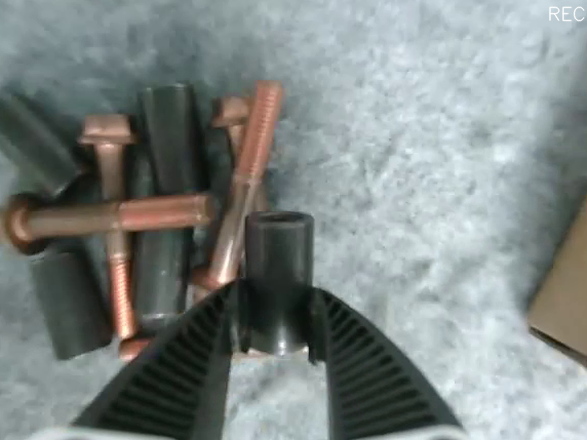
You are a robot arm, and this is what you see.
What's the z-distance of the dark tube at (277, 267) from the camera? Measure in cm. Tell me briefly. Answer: Estimated at 12.2 centimeters.
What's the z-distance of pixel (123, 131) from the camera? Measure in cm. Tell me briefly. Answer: Somewhere near 14.2 centimeters.
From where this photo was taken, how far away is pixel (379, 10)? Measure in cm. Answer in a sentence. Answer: It's roughly 15.2 centimeters from the lens.
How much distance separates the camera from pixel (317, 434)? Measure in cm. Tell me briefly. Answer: 16.4 centimeters, roughly.
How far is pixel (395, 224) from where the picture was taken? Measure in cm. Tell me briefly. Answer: 15.8 centimeters from the camera.
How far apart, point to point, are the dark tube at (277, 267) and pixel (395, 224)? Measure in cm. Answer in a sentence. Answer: I get 5.5 centimeters.
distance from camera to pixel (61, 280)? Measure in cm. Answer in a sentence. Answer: It's roughly 14.7 centimeters from the lens.
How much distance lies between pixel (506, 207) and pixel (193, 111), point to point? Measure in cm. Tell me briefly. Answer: 10.9 centimeters or so.
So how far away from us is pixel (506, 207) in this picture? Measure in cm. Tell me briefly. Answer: About 15.8 centimeters.
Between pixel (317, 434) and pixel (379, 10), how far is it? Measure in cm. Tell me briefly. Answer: roughly 14.6 centimeters
